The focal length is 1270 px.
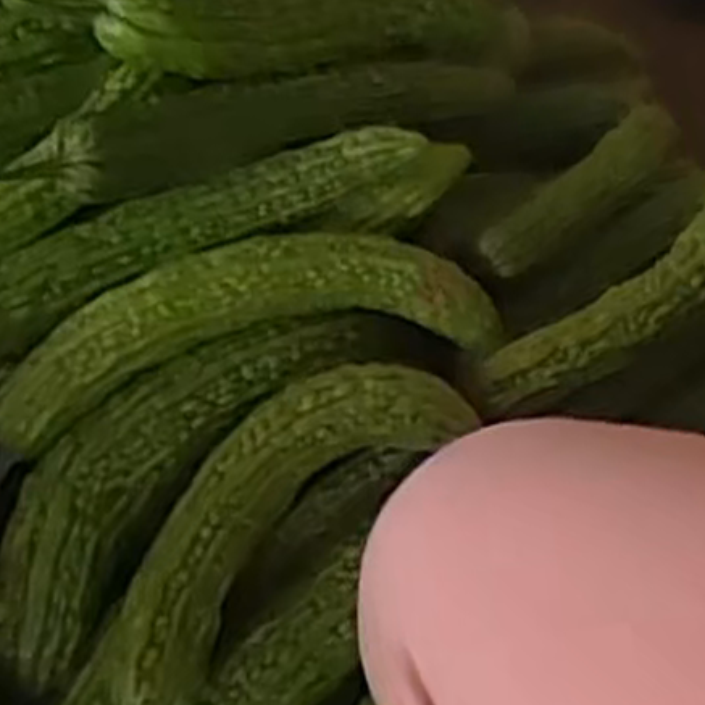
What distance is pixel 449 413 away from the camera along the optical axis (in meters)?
0.610

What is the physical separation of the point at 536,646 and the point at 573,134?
17.16 inches

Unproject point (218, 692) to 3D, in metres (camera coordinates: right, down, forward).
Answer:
(-0.057, 0.147, 0.573)

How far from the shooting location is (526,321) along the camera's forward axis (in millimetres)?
654

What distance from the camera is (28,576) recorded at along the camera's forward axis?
1.903ft

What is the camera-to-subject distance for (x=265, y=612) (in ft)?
1.943

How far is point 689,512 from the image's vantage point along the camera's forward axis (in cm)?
42.5

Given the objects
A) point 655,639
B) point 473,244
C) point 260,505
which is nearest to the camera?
point 655,639

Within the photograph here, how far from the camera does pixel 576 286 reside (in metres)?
0.666

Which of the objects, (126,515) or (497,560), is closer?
(497,560)

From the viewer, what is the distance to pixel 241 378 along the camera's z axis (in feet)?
2.025

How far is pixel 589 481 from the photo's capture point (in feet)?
1.442

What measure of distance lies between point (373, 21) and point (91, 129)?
18.3 cm

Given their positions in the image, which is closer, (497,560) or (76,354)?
(497,560)

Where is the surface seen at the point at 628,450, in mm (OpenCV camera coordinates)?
(99, 35, 454)

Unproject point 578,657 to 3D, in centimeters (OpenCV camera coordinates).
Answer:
(7.0, 9.4, 39.8)

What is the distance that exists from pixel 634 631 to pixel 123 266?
0.320m

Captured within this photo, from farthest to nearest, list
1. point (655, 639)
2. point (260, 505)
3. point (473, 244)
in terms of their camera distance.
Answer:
point (473, 244), point (260, 505), point (655, 639)

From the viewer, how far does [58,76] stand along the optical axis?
0.653 metres

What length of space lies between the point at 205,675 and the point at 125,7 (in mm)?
301

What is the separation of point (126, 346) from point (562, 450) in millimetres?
235

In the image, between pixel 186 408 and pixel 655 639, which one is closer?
pixel 655 639

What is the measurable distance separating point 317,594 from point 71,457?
0.417 feet
